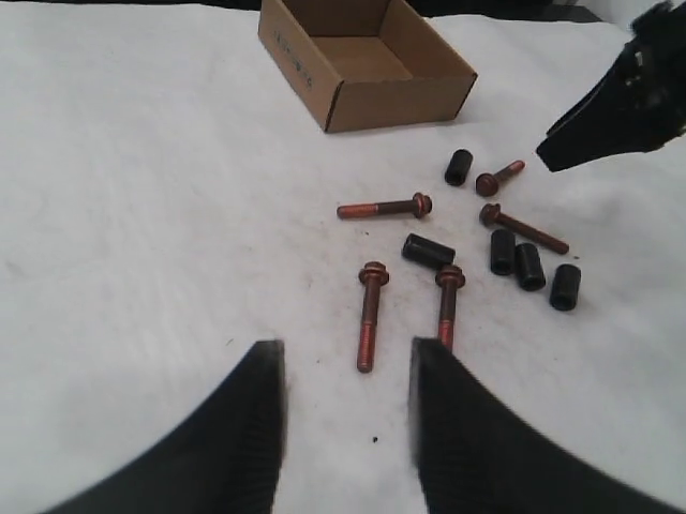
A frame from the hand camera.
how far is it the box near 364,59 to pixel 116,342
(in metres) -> 0.370 metres or so.
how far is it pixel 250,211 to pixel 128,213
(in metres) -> 0.074 metres or so.
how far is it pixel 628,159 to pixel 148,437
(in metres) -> 0.502 metres or so.
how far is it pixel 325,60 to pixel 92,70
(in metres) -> 0.176 metres or so.
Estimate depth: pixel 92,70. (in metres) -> 0.403 metres from the camera.
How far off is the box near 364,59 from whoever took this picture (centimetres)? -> Looks like 52.6 centimetres.
